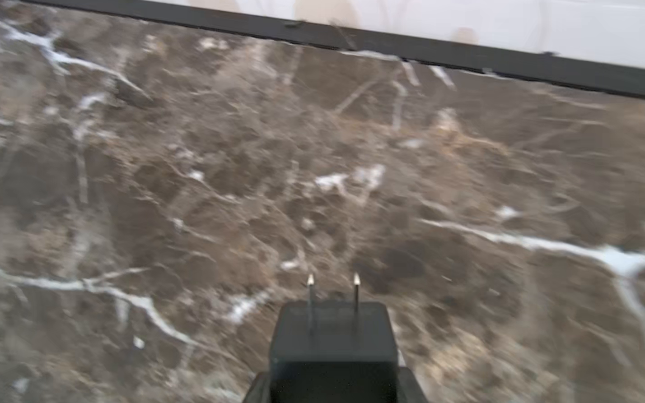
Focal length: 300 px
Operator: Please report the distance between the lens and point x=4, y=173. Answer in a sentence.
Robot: The distance between the lens and point x=4, y=173 is 0.259 m.
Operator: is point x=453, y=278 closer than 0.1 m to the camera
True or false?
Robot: False.
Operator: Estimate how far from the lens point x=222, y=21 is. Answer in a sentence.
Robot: Measured from the camera, point x=222, y=21 is 0.285 m away.
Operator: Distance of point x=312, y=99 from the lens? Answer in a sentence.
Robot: The camera sees point x=312, y=99 at a depth of 0.219 m.
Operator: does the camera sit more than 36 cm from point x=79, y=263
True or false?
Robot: False.
